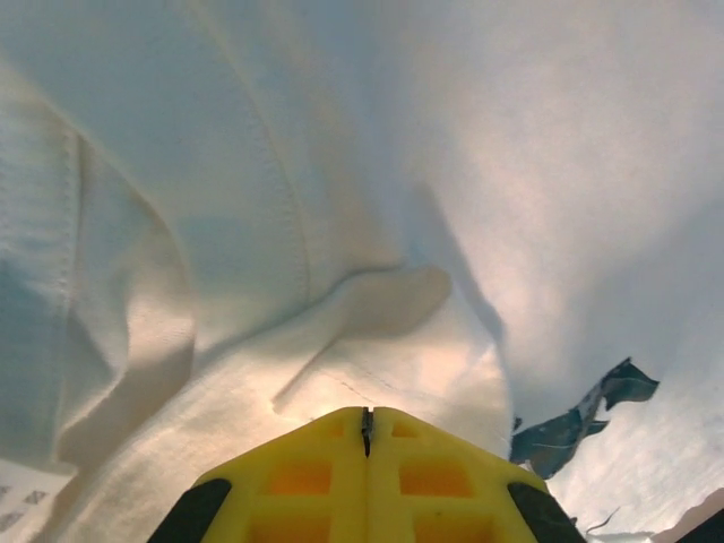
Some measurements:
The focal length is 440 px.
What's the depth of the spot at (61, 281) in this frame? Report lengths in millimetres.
Estimated at 75 mm.
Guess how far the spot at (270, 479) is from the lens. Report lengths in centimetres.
The spot at (270, 479) sits about 6.7 cm away.
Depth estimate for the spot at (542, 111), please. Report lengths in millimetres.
Around 93 mm.
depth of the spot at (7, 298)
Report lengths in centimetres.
I'd say 7.3 cm.
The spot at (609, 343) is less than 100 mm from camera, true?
no
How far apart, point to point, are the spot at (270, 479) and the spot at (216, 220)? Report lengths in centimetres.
Just about 4.5 cm.
